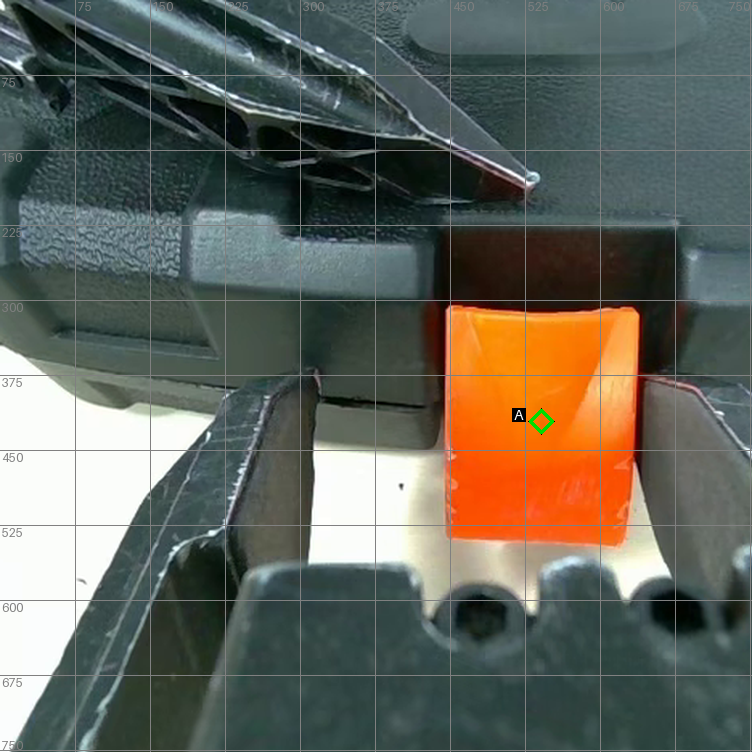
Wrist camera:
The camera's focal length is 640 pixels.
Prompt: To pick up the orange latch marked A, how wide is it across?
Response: About 2.9 cm, judging by the image.

